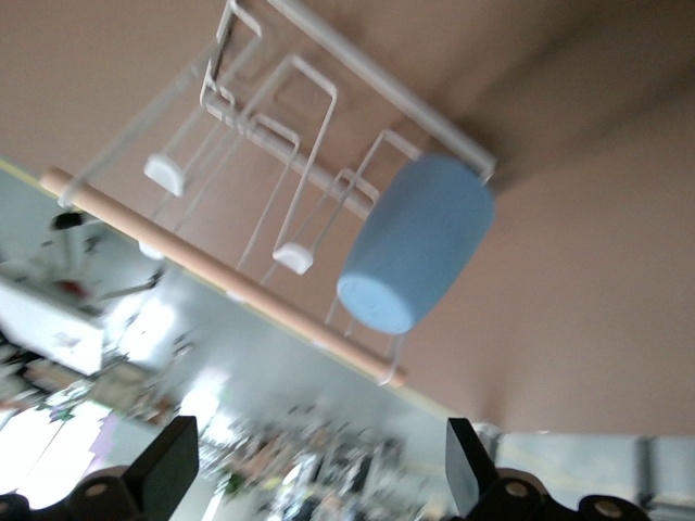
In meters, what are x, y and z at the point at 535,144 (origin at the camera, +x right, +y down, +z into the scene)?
(0.136, -0.088, 0.307)

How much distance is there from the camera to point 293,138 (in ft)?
1.243

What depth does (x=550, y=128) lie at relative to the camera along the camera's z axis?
0.293 m

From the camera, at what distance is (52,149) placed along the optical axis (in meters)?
0.532

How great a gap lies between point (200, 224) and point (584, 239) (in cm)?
45.5

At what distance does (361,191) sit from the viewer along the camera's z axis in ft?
1.321

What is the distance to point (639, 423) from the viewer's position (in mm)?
626

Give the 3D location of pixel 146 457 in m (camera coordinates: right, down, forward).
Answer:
(-0.058, 0.055, 0.119)

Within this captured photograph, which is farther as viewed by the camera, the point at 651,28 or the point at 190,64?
the point at 190,64

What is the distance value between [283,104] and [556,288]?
32.2 centimetres

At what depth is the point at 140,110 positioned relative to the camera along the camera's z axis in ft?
1.368

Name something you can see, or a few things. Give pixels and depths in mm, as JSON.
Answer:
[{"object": "rack", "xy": [283, 164], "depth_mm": 411}]

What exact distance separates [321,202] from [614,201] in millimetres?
256

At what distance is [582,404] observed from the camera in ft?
2.089

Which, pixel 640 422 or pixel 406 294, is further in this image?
pixel 640 422

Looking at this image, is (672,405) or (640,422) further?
(640,422)

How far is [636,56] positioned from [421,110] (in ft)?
0.438

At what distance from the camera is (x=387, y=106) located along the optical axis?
32.2cm
